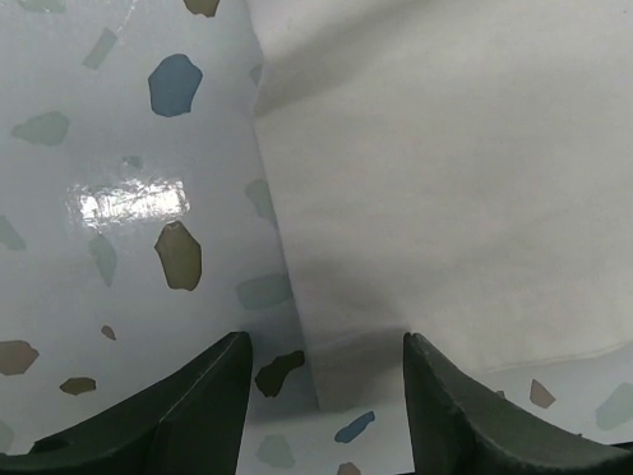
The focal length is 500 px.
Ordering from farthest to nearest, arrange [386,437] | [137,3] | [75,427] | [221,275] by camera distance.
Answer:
1. [386,437]
2. [221,275]
3. [137,3]
4. [75,427]

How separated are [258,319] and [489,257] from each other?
0.072 m

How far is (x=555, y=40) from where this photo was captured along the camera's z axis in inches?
5.03

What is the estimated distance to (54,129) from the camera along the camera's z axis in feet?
0.427

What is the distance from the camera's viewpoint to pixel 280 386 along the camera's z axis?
0.515 feet

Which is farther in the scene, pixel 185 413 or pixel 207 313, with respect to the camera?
pixel 207 313

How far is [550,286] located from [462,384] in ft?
0.227

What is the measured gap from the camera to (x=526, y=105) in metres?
0.133

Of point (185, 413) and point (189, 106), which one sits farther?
point (189, 106)

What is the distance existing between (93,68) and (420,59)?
81 millimetres

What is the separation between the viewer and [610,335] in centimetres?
15.7

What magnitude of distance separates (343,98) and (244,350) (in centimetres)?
7.2

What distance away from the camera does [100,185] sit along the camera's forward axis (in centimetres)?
13.5

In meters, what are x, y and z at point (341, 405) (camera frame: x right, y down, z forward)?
(0.008, 0.055, 0.161)

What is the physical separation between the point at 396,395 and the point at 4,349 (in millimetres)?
119

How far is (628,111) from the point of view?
0.134 meters

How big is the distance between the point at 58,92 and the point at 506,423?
125mm

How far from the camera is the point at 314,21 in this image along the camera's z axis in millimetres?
124

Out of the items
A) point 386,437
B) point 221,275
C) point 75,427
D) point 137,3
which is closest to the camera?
point 75,427

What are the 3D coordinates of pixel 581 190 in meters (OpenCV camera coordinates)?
(0.078, -0.014, 0.141)

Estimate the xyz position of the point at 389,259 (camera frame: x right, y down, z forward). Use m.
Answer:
(0.022, 0.007, 0.145)

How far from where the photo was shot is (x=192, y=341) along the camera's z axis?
5.93 inches

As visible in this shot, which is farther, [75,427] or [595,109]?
[595,109]
